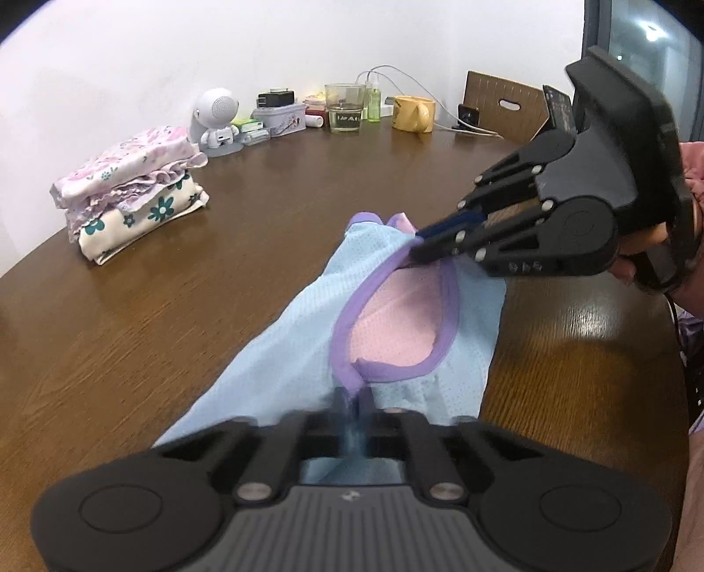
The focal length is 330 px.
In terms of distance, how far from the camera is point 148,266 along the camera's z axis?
27.5 cm

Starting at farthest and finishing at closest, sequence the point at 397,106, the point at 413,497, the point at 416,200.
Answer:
the point at 397,106, the point at 416,200, the point at 413,497

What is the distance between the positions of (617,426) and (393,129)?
71.1 centimetres

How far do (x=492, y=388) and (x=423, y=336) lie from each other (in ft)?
0.183

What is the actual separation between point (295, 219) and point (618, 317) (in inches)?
13.54

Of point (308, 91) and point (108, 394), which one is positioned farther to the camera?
point (308, 91)

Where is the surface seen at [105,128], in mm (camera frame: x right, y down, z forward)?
(-413, -319, 360)

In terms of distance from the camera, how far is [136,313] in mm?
229

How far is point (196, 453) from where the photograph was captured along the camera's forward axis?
0.075 meters

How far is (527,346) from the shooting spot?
0.215 metres

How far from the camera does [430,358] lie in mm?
196

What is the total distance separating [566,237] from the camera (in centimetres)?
14.0

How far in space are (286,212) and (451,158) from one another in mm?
348

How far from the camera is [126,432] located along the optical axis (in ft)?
0.518

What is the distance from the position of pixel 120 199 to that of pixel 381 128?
0.592m

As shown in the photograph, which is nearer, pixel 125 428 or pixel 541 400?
pixel 125 428

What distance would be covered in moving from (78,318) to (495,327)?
35.2cm

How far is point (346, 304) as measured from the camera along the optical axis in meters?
0.213

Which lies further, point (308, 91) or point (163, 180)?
point (308, 91)

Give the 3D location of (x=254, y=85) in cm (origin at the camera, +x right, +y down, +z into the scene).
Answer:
(-21.4, -50.5, 55.6)

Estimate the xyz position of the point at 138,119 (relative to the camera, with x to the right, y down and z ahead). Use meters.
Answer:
(-0.374, -0.350, 0.403)

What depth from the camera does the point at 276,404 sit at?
16.8 cm

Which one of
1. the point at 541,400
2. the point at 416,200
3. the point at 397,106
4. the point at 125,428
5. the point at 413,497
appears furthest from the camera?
the point at 397,106
